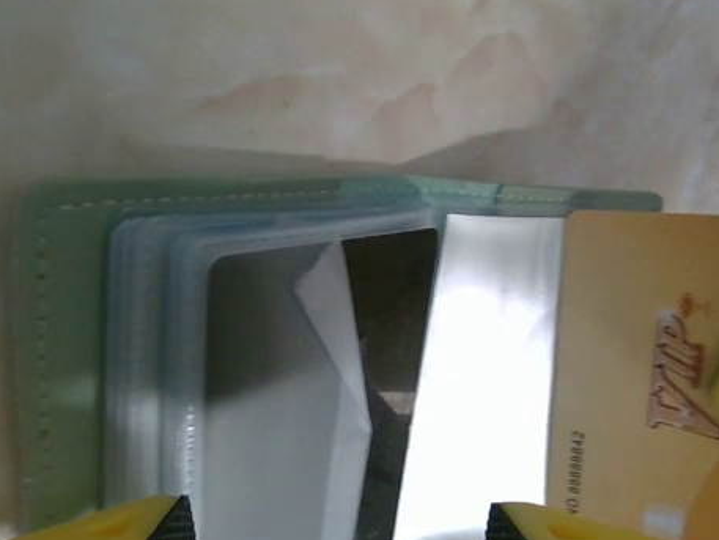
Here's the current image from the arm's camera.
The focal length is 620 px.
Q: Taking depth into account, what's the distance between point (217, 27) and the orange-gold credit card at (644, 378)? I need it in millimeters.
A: 121
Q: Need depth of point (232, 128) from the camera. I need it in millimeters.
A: 103
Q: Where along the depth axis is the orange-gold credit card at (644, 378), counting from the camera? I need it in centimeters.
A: 14.7
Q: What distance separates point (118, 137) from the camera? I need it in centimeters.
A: 8.9
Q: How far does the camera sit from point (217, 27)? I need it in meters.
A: 0.096
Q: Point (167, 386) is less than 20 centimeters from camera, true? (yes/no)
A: Yes
